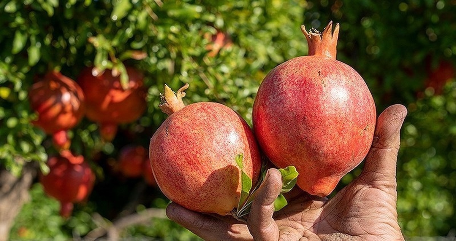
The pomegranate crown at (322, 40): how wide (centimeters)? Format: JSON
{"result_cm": 3.1}
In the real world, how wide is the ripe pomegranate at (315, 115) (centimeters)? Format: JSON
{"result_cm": 9.7}
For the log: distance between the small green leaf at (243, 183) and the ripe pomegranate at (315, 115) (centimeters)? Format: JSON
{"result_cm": 7.7}
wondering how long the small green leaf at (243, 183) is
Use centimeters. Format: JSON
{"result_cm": 4.2}
